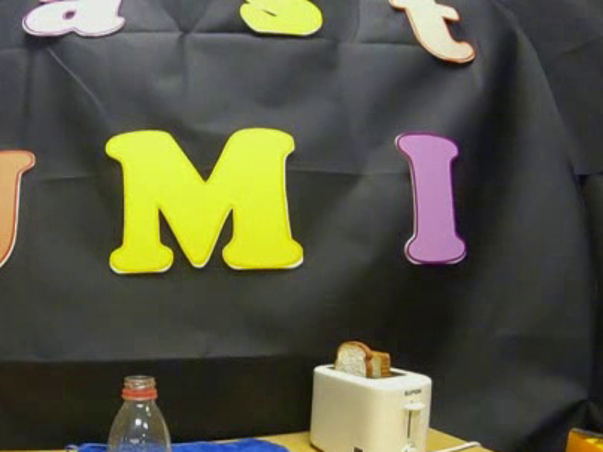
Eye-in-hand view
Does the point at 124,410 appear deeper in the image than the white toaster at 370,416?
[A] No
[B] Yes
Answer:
[A] No
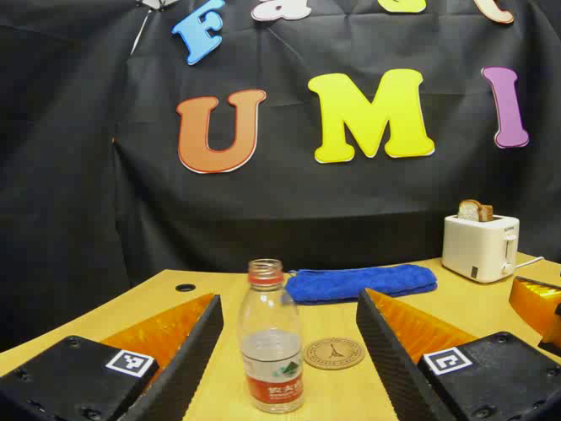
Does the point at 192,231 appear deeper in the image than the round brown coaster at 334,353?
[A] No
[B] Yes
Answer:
[B] Yes
